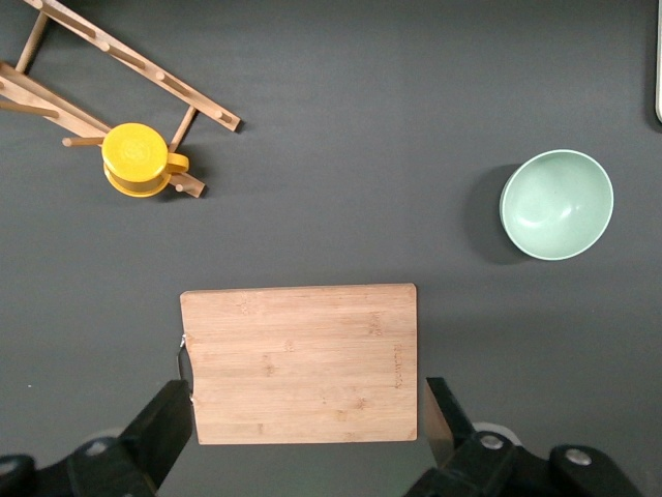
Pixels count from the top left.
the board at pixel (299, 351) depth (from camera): 57 cm
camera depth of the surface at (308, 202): 55 cm
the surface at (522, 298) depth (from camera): 56 cm
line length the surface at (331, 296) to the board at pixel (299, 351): 9 cm
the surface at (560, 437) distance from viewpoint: 60 cm
